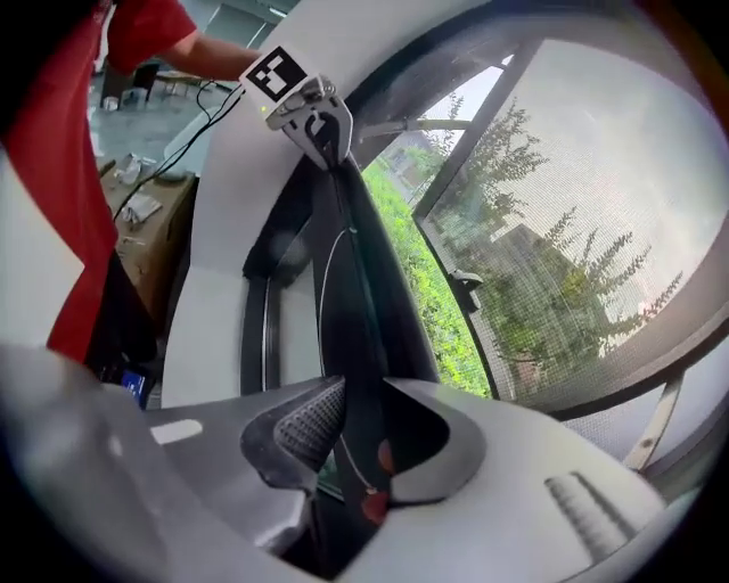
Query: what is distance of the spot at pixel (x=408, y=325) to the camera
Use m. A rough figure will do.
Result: 0.11
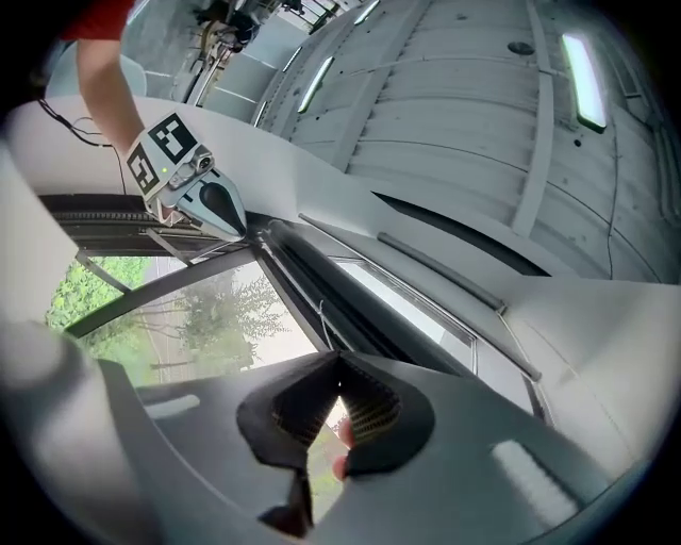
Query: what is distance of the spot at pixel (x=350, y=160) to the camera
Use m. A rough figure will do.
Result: 1.59
